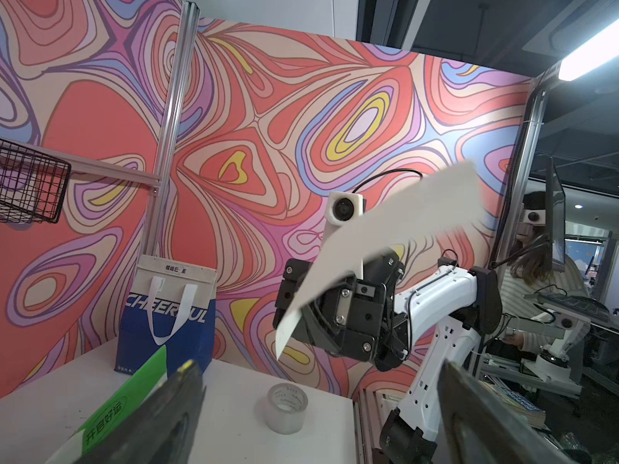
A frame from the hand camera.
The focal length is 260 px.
At what distance from the camera does the surface at (55, 79) appear in centimeters?
Answer: 52.0
how far apart the surface at (493, 80) and the surface at (467, 434)
(Unit: centimeters)
Answer: 89.6
How far off is the surface at (121, 48) from whoever took this picture in centimeters?
Answer: 63.3
Give the depth of the surface at (273, 101) relative to the camera. (Unit: centimeters)
Answer: 76.8
How far apart are the surface at (82, 167) and the surface at (220, 373) in real space, point to point in centimeters?
Answer: 56.8
Could you estimate how far the surface at (220, 373) is from the camera in centimeters?
Answer: 72.1
how far the surface at (55, 79) from the surface at (273, 101)
(Unit: centimeters)
Answer: 47.2
Estimate the distance between the camera and the surface at (493, 80). (Unit: centimeters)
Answer: 69.8
